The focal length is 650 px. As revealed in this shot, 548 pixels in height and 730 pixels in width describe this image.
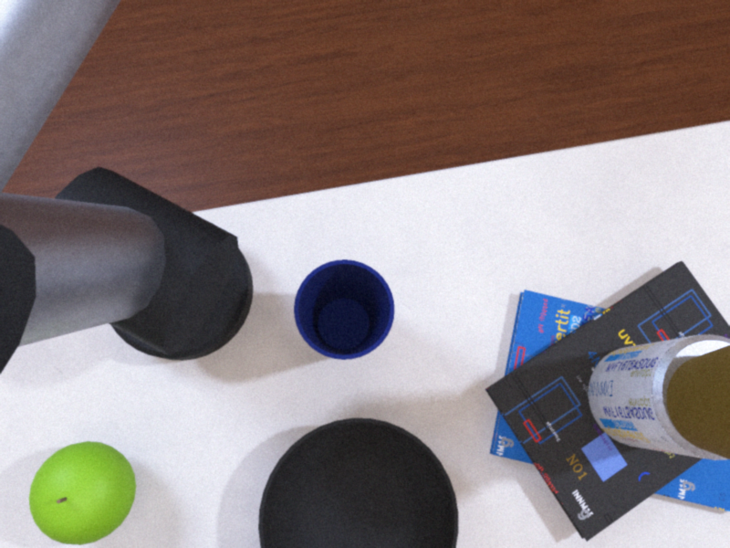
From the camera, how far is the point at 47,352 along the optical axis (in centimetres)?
50.2

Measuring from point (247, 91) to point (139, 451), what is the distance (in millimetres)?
1050

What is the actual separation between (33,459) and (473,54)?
4.054 feet

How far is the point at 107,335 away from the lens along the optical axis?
50.6 centimetres

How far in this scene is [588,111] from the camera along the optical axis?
1417mm

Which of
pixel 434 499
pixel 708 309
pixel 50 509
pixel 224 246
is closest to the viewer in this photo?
pixel 224 246

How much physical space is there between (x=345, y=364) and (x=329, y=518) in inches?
4.51

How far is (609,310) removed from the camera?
19.79 inches

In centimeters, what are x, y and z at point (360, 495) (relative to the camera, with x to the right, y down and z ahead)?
(-0.3, 16.7, 48.7)

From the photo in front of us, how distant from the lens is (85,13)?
210 millimetres

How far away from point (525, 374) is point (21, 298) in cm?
37.5

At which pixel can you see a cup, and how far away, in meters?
(344, 309), 0.513 meters

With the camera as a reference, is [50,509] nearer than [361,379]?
Yes

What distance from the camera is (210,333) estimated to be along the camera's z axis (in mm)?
475

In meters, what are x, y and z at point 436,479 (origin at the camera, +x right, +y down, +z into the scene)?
(0.052, 0.149, 0.469)

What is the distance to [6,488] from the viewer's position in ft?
1.582

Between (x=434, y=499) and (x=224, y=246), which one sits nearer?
(x=224, y=246)

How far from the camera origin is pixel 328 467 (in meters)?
0.488
